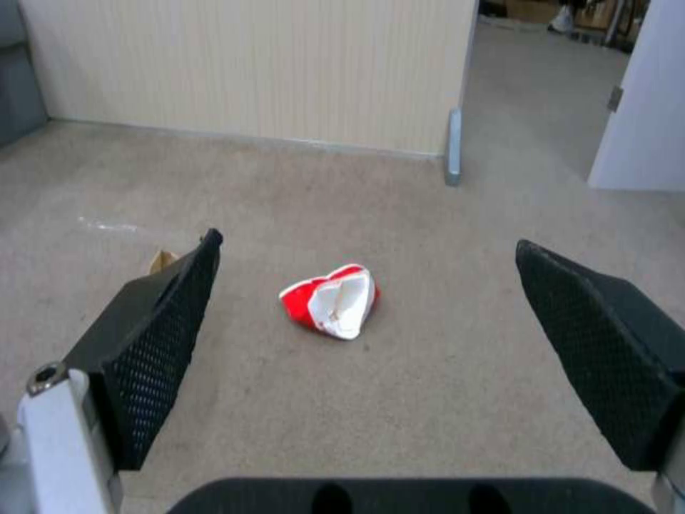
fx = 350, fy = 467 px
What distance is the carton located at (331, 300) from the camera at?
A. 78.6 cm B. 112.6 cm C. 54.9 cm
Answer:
C
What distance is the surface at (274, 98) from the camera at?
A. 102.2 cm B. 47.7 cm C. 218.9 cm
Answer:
A
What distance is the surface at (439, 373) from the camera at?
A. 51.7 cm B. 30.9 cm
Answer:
A
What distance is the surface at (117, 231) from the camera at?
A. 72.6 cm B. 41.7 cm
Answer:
A
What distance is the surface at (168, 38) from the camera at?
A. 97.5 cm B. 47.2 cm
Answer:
A
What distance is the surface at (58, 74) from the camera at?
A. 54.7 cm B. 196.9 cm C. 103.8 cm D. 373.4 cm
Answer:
C
